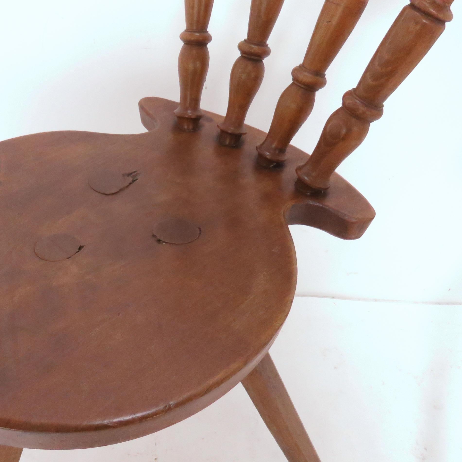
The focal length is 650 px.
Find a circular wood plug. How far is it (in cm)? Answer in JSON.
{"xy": [56, 247], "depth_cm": 44.8}
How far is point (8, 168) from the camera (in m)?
0.515
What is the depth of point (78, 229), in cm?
46.5
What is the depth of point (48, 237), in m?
0.455
